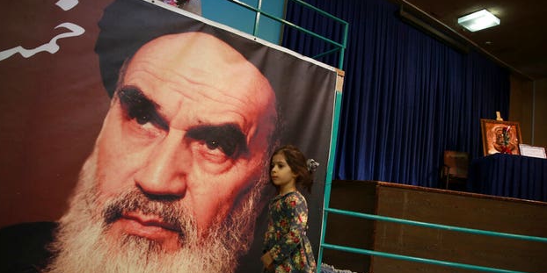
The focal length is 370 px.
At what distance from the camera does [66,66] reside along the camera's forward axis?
206 cm

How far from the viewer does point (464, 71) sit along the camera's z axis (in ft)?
24.5

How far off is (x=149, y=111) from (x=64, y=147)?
501 mm

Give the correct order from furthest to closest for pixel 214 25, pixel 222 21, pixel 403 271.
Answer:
pixel 222 21 → pixel 403 271 → pixel 214 25

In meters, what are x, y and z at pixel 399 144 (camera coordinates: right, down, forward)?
(2.12, 0.13, 6.21)

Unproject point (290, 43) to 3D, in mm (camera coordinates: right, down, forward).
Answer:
(229, -1245, 4953)

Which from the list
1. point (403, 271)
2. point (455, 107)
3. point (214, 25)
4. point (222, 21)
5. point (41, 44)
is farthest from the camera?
point (455, 107)

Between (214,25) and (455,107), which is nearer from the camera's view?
(214,25)

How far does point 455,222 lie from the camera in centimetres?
338

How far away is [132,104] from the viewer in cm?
224

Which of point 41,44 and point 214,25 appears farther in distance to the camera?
point 214,25

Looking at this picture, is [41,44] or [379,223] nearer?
[41,44]

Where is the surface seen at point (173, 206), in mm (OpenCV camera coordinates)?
(-627, 442, 2328)

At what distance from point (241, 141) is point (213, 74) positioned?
51 centimetres

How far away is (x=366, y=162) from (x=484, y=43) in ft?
12.5

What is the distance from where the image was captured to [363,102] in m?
5.73

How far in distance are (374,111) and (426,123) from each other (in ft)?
4.69

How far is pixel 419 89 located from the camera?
667 centimetres

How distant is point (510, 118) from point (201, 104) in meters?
8.18

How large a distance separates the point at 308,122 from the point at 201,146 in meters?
0.90

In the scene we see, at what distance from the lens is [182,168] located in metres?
2.38

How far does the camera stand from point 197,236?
2402 millimetres

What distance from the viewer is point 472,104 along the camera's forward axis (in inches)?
298
